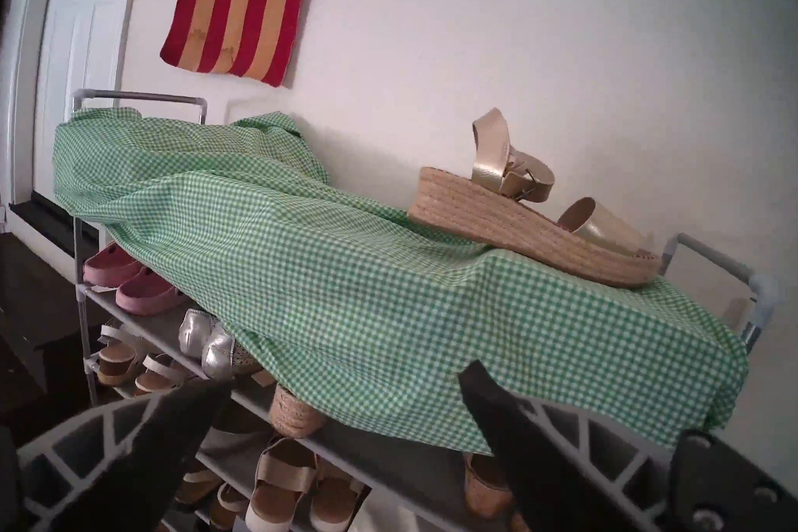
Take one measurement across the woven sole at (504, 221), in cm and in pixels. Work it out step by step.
Physical size ≈ 24.6 cm
Edge pixels: (417, 192), (658, 272)
Size in pixels = √((658 − 417)² + (272 − 192)²) = 254 px
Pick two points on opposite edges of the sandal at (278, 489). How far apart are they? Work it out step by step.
Physical size ≈ 7.0 cm
Edge pixels: (256, 480), (301, 498)
Size in pixels = √((301 − 256)² + (498 − 480)²) = 48 px
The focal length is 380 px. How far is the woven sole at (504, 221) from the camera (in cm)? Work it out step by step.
Distance = focal length × physical size / size in pixels = 380 × 24.6 / 254 = 36.8 cm
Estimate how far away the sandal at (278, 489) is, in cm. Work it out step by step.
Distance = focal length × physical size / size in pixels = 380 × 7.0 / 48 = 55.4 cm
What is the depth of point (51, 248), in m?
1.343
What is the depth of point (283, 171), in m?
0.498
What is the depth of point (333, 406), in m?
0.332
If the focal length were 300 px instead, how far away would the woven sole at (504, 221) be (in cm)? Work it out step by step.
Distance = focal length × physical size / size in pixels = 300 × 24.6 / 254 = 29.1 cm
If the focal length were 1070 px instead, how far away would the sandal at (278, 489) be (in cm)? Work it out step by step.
Distance = focal length × physical size / size in pixels = 1070 × 7.0 / 48 = 156.0 cm
